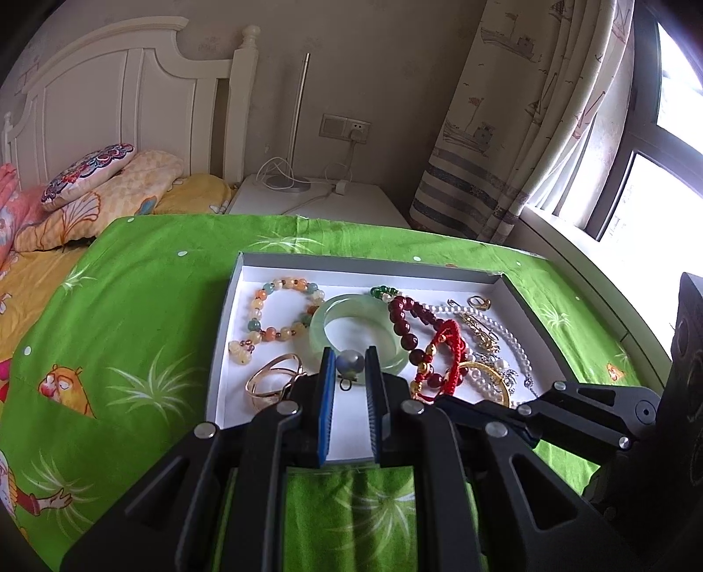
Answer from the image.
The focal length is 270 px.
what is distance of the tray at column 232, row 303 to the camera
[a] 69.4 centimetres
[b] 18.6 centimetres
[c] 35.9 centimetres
b
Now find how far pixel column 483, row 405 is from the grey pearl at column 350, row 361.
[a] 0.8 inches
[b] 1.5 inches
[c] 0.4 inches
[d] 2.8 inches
d
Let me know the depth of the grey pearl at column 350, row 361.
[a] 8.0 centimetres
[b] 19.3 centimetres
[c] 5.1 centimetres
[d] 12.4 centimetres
d
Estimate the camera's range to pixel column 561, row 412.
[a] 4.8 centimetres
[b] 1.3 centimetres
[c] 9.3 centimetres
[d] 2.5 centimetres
c
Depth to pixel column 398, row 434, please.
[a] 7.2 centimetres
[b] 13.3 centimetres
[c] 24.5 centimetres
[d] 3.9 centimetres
a
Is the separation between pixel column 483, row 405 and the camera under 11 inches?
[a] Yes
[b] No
a
